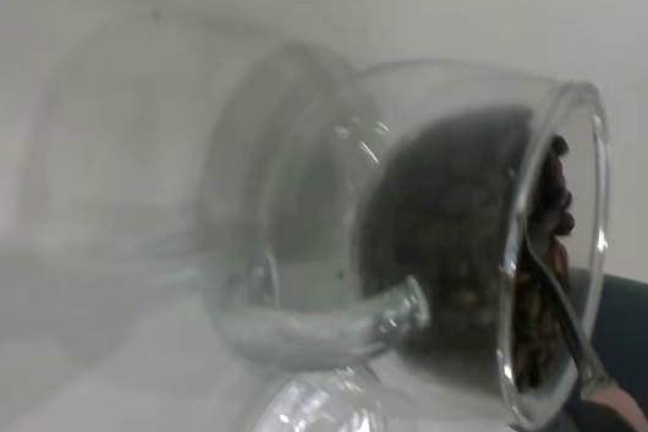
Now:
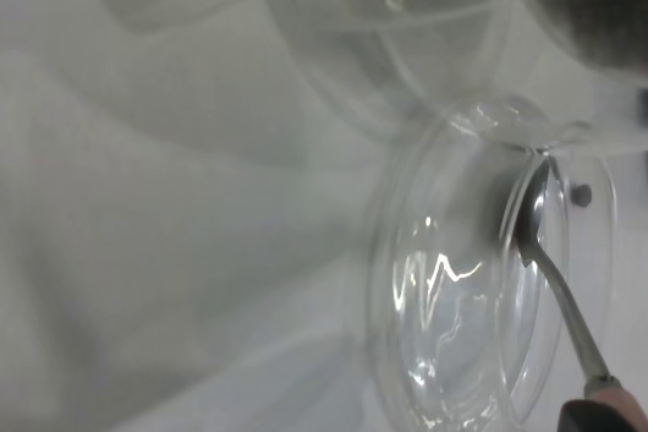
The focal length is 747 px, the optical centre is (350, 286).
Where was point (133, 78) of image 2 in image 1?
[95, 348]
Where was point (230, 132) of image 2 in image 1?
[151, 378]
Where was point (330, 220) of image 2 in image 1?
out of view
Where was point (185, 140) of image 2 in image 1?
[119, 385]
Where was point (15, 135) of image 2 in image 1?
[13, 388]
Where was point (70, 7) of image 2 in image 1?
[65, 309]
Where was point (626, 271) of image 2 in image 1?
out of view
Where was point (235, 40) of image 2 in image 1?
[167, 319]
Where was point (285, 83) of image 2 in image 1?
[196, 344]
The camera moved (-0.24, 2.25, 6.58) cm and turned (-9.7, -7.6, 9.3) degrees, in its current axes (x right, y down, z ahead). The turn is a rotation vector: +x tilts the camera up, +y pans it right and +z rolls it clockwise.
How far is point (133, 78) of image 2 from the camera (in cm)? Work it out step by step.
Match in image 1: (95, 348)
Lens distortion: small
Corrected for the turn = (95, 348) rotated by (9.7, 7.6, -9.3) degrees = (205, 253)
Disparity in y = 253 − 78 = 175 px
Pixels from centre = 253 − 286 = -33 px
Depth = (focal length × move down − pixels from centre × move ahead) / disparity = (747 × 2.25 − (-33) × 6.58) / 175 = (1680.75 − (-217.14)) / 175 = 1897.89 / 175 = 10.8 cm
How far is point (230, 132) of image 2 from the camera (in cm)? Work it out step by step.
Match in image 1: (151, 378)
Lens distortion: small
Corrected for the turn = (151, 378) rotated by (9.7, 7.6, -9.3) degrees = (262, 273)
Disparity in y = 273 − 132 = 141 px
Pixels from centre = 273 − 286 = -13 px
Depth = (focal length × move down − pixels from centre × move ahead) / disparity = (747 × 2.25 − (-13) × 6.58) / 141 = (1680.75 − (-85.54)) / 141 = 1766.29 / 141 = 12.5 cm
